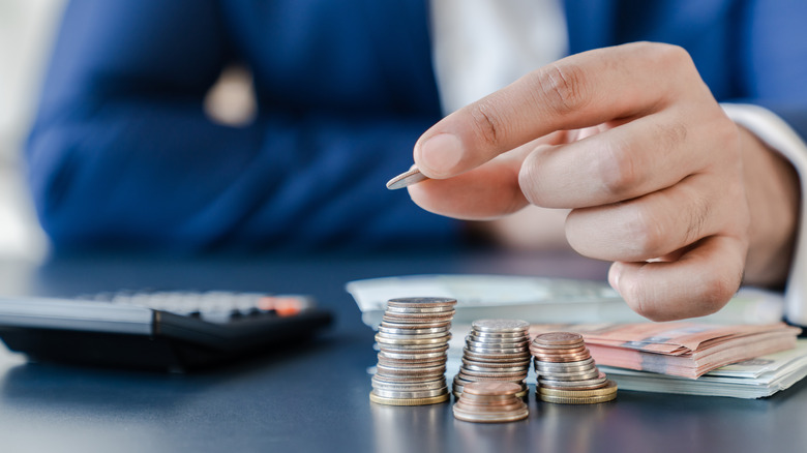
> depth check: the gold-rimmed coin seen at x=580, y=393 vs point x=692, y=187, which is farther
point x=692, y=187
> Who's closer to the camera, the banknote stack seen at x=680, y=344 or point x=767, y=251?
banknote stack seen at x=680, y=344
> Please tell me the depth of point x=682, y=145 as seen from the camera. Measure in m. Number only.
0.423
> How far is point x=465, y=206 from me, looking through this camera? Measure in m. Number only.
0.476
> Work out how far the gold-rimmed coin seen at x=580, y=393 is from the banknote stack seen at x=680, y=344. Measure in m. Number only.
0.042
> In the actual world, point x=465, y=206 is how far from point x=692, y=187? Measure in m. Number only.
0.098
